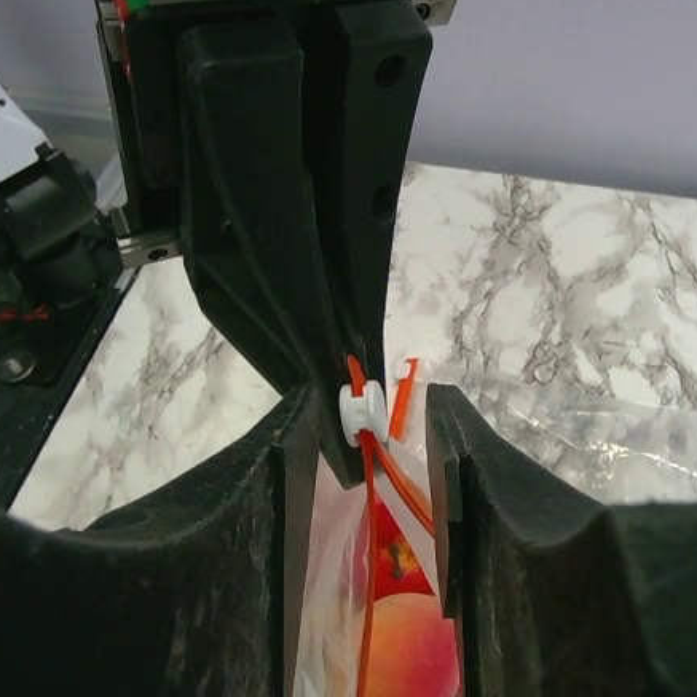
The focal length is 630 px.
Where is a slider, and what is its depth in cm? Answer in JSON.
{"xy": [364, 407], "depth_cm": 15.6}
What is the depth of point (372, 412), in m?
0.156
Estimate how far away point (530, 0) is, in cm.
57.8
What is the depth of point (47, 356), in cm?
51.5
